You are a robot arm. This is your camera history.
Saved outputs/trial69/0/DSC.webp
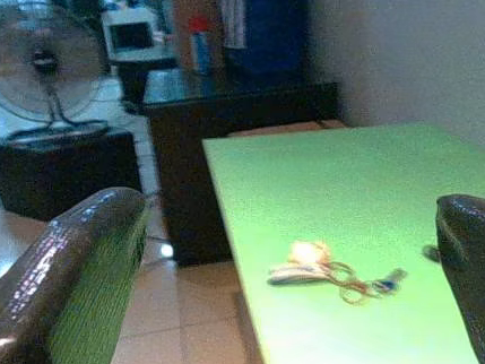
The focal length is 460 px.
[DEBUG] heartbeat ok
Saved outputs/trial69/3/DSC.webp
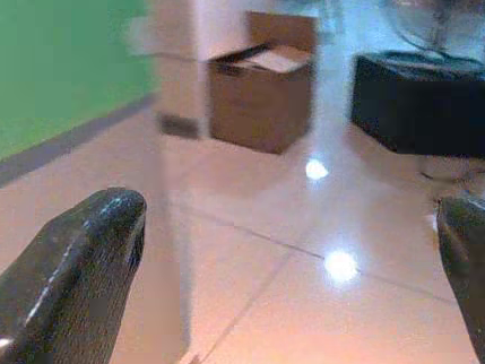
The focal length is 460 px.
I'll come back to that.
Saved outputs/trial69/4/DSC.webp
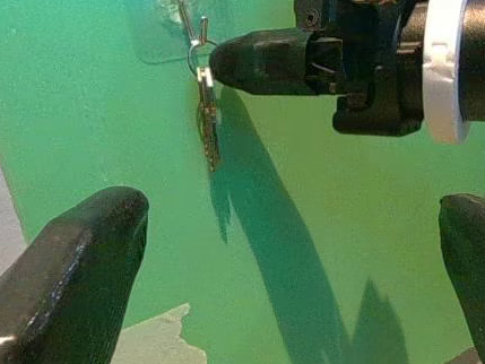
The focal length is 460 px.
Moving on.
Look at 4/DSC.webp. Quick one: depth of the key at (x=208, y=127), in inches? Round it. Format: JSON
{"estimate_in": 9}
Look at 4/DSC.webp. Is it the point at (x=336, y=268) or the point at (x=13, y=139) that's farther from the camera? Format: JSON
{"estimate": "point at (x=336, y=268)"}
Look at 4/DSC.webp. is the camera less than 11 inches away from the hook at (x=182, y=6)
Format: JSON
{"estimate": true}
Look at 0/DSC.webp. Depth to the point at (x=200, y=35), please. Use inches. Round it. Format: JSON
{"estimate_in": 55}
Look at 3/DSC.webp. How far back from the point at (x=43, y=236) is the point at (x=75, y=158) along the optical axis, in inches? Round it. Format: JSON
{"estimate_in": 17}
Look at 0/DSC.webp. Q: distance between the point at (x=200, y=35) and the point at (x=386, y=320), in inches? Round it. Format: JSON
{"estimate_in": 46}
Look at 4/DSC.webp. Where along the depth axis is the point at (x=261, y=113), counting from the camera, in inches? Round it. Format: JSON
{"estimate_in": 9}
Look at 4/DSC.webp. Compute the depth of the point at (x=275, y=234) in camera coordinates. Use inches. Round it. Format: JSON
{"estimate_in": 10}
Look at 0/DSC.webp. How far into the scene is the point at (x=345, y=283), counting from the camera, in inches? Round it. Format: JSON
{"estimate_in": 18}
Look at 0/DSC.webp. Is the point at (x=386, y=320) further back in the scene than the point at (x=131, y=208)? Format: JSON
{"estimate": true}
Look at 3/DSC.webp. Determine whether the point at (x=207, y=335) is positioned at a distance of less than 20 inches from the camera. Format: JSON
{"estimate": false}
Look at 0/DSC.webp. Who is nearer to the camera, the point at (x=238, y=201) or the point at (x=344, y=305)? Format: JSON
{"estimate": "point at (x=344, y=305)"}
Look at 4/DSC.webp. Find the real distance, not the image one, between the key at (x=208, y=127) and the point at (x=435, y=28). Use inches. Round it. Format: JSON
{"estimate_in": 5}
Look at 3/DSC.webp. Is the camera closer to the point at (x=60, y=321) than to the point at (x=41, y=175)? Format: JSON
{"estimate": true}
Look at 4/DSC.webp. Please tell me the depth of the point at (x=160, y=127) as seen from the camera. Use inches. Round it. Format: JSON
{"estimate_in": 8}
